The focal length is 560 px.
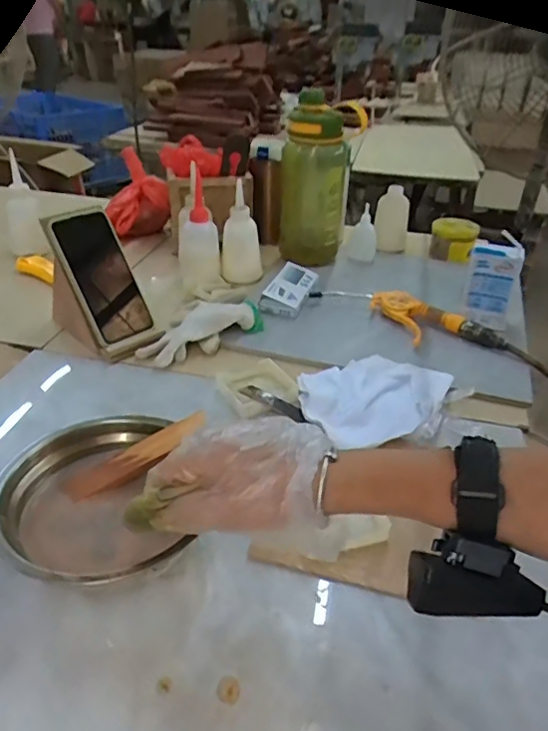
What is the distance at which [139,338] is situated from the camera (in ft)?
2.373

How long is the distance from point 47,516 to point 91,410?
0.180 meters

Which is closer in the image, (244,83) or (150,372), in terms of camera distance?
(150,372)

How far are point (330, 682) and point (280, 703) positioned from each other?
0.037m

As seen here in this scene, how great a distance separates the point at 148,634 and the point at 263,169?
0.795 m

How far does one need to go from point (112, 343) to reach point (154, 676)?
0.435 m

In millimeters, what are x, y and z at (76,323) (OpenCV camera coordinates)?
(-263, -56, 745)

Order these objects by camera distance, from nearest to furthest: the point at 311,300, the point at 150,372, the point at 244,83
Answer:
1. the point at 150,372
2. the point at 311,300
3. the point at 244,83

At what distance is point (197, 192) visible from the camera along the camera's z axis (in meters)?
0.848

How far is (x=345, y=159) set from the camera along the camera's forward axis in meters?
0.908

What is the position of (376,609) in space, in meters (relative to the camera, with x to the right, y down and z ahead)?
(0.078, 0.187, 0.430)

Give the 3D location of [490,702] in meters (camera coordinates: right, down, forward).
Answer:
(0.143, 0.223, 0.371)

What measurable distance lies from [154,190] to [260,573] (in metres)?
0.843

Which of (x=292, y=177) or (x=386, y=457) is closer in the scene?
(x=386, y=457)

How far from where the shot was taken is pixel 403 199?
3.369 feet

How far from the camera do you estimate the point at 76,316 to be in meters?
0.732

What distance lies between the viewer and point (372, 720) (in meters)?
0.362

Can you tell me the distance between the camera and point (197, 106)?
2.053 m

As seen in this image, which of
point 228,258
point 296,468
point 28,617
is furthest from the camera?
point 228,258

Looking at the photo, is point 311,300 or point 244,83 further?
point 244,83

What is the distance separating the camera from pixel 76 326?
2.455 feet

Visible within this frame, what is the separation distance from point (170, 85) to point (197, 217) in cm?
144.2

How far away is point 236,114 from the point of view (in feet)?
6.593
